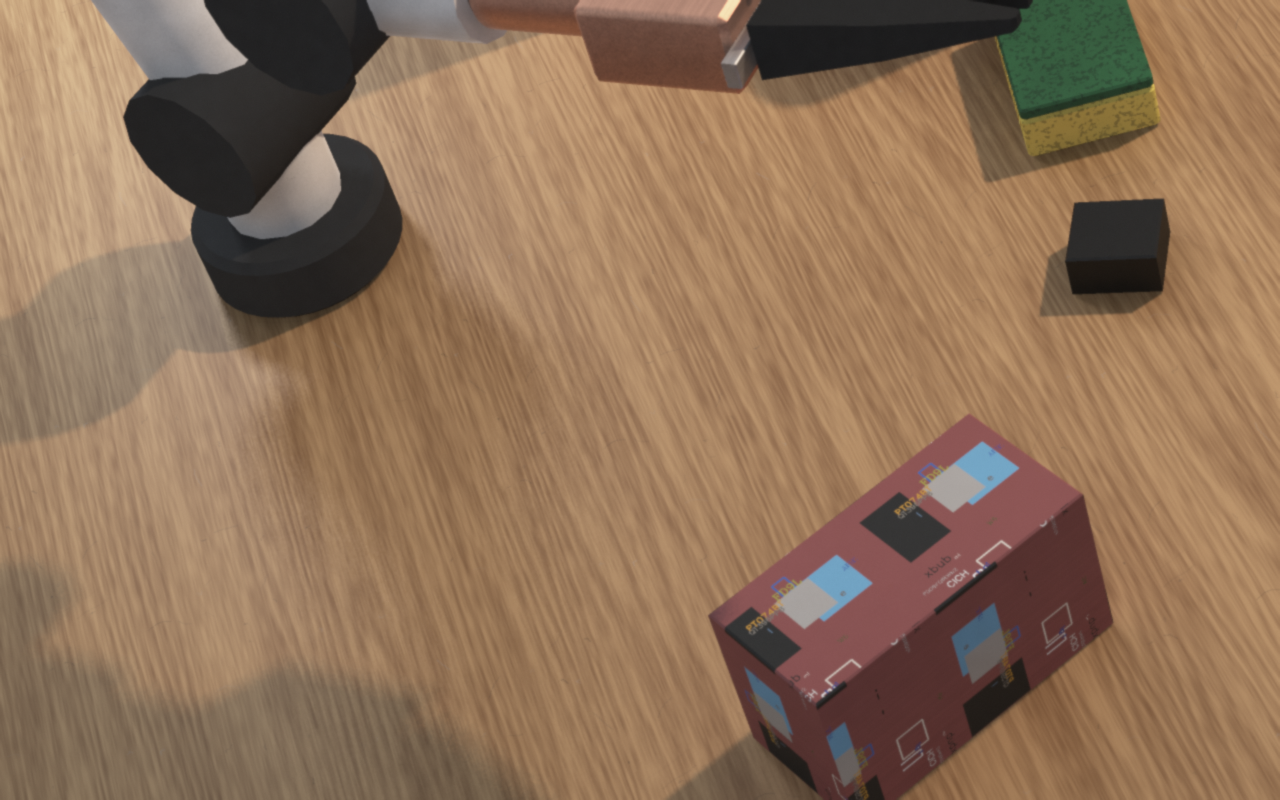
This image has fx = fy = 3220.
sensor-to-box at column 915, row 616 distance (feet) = 3.8
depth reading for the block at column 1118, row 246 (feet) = 4.4
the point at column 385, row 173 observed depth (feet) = 4.8
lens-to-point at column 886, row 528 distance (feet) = 3.9
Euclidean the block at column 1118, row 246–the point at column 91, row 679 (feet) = 1.5
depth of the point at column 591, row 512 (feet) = 4.4
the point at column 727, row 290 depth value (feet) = 4.6
